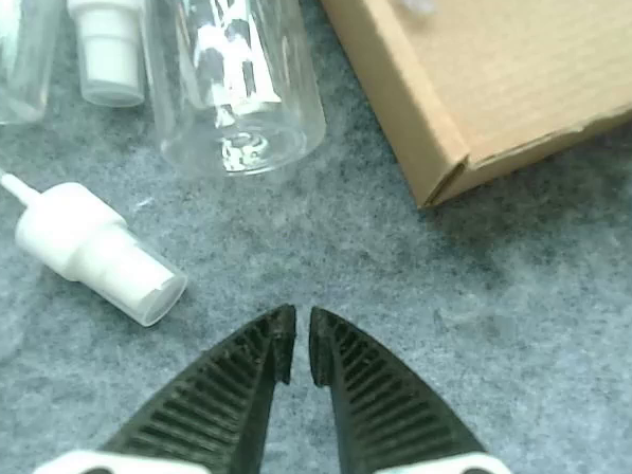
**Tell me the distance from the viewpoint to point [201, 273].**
14.3 cm

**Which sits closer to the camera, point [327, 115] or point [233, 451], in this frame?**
point [233, 451]

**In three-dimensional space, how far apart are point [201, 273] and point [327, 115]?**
6.1 cm

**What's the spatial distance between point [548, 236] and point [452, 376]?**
4.9 cm

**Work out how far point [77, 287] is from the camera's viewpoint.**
14.4 cm

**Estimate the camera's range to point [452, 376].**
13.4 cm

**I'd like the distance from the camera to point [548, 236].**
13.7 cm

